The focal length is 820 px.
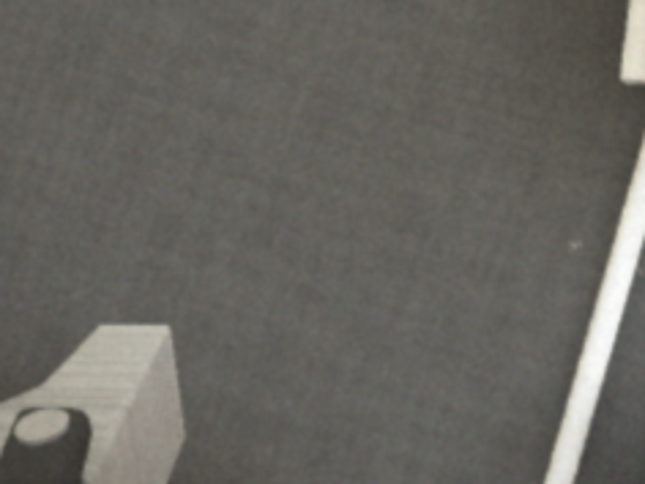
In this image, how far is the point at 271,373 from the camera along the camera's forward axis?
0.151m

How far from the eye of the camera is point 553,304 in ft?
0.452

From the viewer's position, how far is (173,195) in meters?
0.156

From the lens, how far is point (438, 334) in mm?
143

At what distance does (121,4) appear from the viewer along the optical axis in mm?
160

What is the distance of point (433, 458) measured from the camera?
143 millimetres
